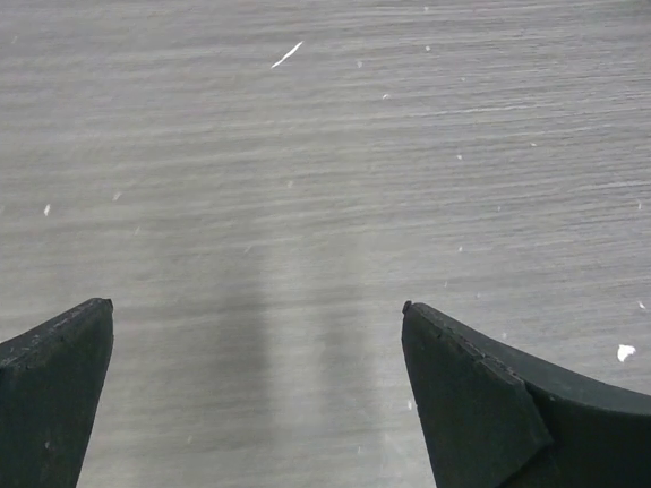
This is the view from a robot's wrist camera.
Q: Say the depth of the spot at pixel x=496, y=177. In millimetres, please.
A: 282 mm
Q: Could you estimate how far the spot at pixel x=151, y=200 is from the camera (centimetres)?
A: 24.8 cm
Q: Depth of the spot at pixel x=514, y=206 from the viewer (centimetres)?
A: 27.9 cm
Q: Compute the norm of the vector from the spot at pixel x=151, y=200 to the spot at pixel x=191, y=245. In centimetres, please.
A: 3.3 cm
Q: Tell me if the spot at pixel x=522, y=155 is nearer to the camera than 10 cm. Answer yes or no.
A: no
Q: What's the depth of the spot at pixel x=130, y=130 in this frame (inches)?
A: 10.1 in
